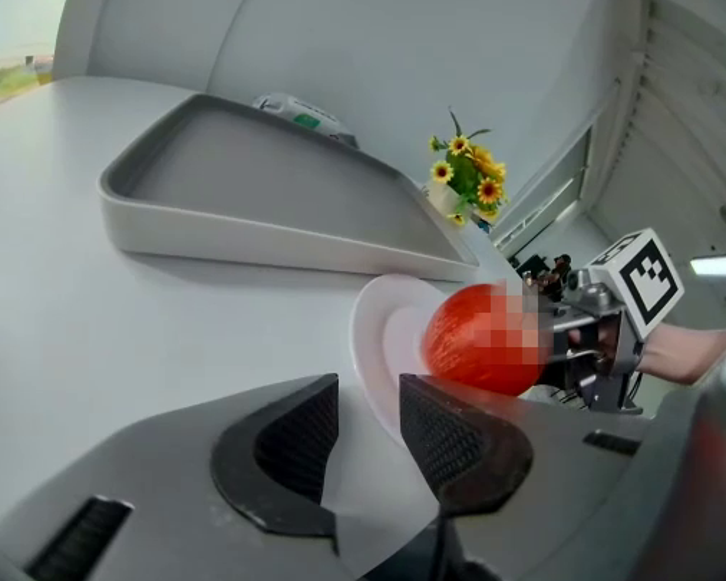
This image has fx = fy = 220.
Q: apple visible?
A: yes
Q: What depth would a depth sensor at the camera report for the spot at pixel (243, 197)? Roughly is fine. Tell me briefly.
A: The spot at pixel (243, 197) sits about 0.14 metres away.
Q: how far away is the spot at pixel (200, 400) from the camera in this shot
Roughly is fine. Tell me briefly.
A: 0.08 metres from the camera.
